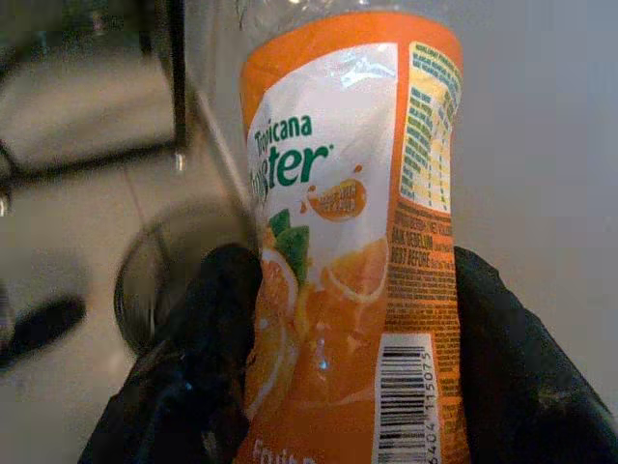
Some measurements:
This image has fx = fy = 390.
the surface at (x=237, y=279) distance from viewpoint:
8 centimetres
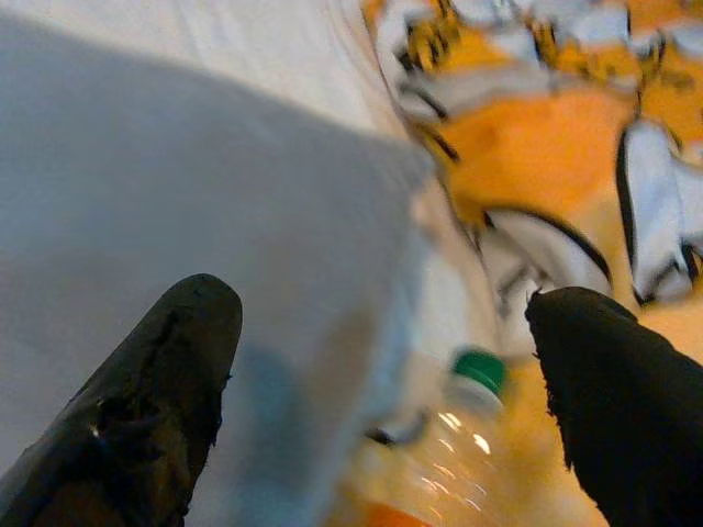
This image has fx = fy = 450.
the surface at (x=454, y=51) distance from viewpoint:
38 centimetres
